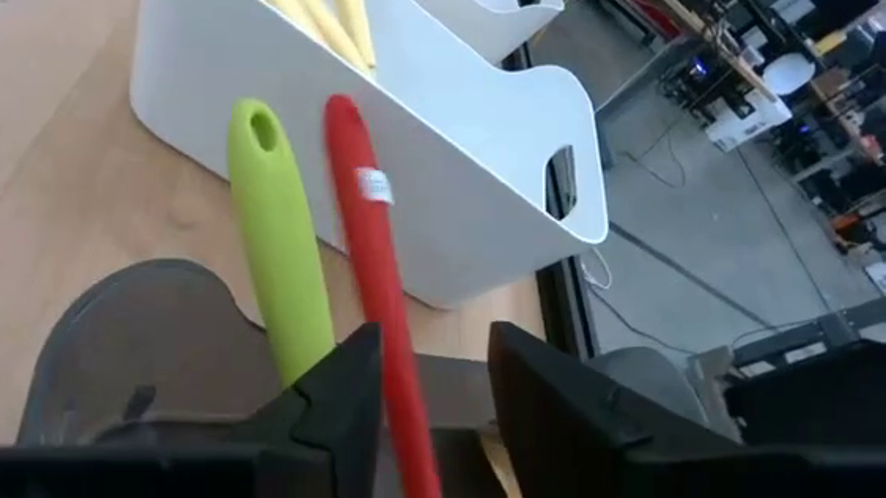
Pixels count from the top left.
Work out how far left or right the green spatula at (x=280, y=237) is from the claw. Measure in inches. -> 1.4 inches to the left.
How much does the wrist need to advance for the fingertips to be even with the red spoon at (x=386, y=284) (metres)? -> 0.025 metres.
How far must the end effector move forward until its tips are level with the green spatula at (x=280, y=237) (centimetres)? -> 2.0 centimetres.
